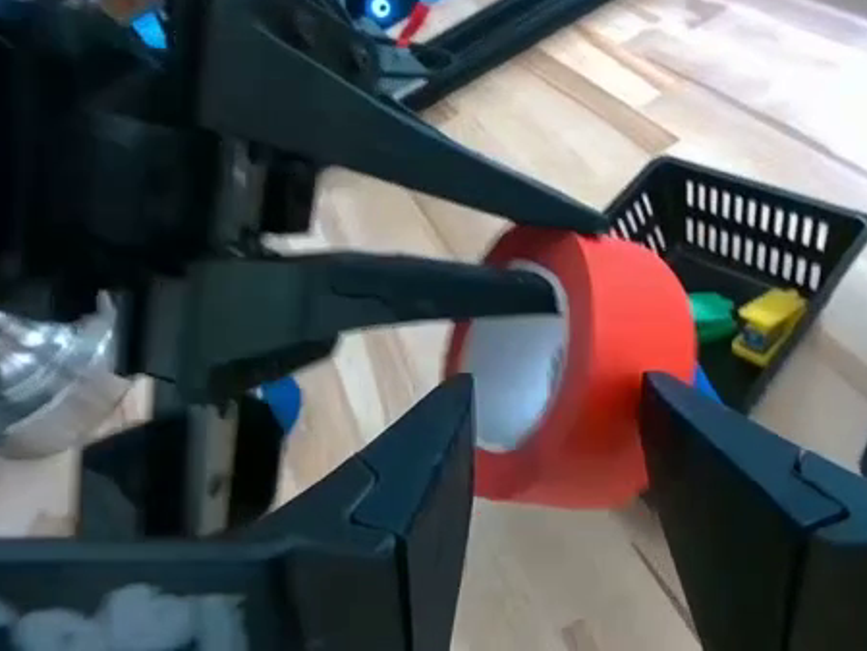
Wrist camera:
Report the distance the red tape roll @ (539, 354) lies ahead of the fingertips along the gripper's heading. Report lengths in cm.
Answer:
roughly 3.1 cm
